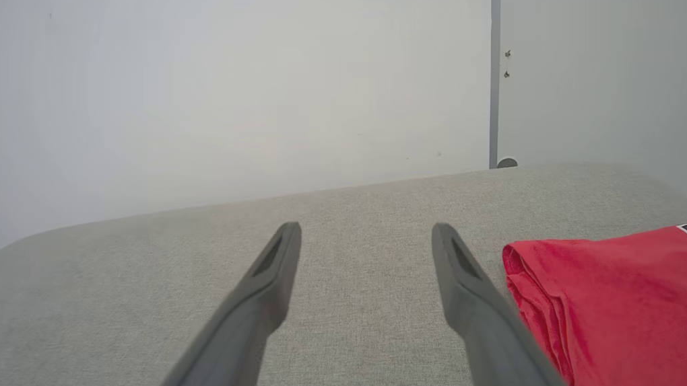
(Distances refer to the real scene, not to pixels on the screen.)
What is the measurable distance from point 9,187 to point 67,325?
0.728 metres

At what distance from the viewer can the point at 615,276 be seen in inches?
8.55

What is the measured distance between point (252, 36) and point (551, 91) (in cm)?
58.8

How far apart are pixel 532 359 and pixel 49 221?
1118mm

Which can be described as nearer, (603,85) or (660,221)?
(660,221)

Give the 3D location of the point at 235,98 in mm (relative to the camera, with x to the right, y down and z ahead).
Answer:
(-213, -187, 671)

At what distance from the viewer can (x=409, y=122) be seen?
2.149 feet

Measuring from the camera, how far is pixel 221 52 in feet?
2.068

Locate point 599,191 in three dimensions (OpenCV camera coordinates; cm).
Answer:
(30.6, -0.2, 37.6)

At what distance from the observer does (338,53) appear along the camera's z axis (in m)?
0.611

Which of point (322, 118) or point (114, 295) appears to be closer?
point (114, 295)

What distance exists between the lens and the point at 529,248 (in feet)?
0.836

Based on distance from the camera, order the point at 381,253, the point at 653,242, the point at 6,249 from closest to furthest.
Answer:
the point at 653,242 → the point at 381,253 → the point at 6,249

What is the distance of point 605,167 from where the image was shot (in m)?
0.441

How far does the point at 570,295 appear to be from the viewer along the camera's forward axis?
219 mm

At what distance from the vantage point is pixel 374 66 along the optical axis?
24.18 inches

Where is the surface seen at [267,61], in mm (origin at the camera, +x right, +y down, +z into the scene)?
(-140, -245, 630)

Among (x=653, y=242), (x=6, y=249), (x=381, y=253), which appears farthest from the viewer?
(x=6, y=249)

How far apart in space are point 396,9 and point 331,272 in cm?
47.1

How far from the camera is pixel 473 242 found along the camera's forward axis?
32.9 cm

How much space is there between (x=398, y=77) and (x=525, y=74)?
258 millimetres

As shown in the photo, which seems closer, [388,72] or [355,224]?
[355,224]

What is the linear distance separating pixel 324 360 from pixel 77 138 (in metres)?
0.790
